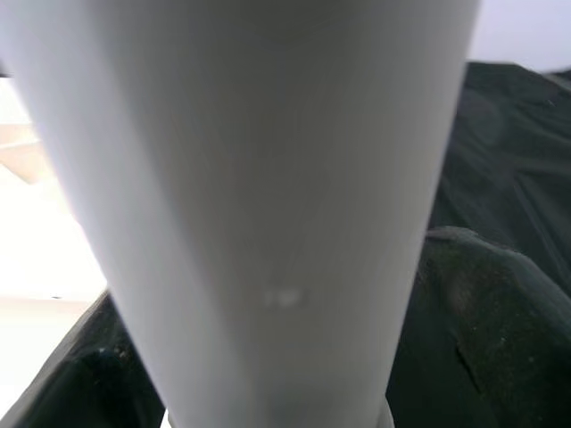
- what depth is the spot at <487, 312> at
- 67 millimeters
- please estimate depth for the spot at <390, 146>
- 48 millimeters
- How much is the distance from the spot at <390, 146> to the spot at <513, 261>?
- 40 millimeters
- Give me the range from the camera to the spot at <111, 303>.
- 66 millimeters
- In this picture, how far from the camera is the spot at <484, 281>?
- 70 millimeters
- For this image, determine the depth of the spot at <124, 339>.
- 62 millimeters
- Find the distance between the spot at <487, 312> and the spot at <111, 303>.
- 70 millimeters
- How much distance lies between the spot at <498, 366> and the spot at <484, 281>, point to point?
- 15 millimeters
